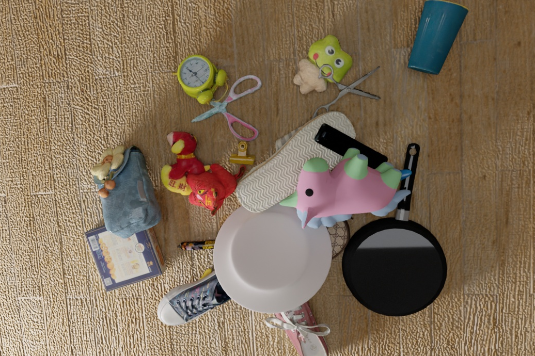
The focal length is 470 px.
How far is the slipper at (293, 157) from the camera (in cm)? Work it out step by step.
Edges: (237, 199), (351, 123)
True size across the view ≈ 27.8 cm
Size in pixels = √((351 − 237)² + (199 − 123)²) = 137 px
Depth = focal length × true size / size in pixels = 470 × 27.8 / 137 = 95.4 cm
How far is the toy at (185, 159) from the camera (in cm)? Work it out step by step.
Edges: (185, 132), (186, 196)
True size across the view ≈ 13.5 cm
Size in pixels = √((186 − 185)² + (196 − 132)²) = 64 px
Depth = focal length × true size / size in pixels = 470 × 13.5 / 64 = 99.1 cm
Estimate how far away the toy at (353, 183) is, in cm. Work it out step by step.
Edges: (282, 200), (411, 173)
True size across the view ≈ 25.1 cm
Size in pixels = √((411 − 282)² + (200 − 173)²) = 132 px
Depth = focal length × true size / size in pixels = 470 × 25.1 / 132 = 89.4 cm
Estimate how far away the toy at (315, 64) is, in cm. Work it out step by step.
Edges: (300, 93), (350, 55)
True size across the view ≈ 12.3 cm
Size in pixels = √((350 − 300)² + (93 − 55)²) = 63 px
Depth = focal length × true size / size in pixels = 470 × 12.3 / 63 = 91.8 cm
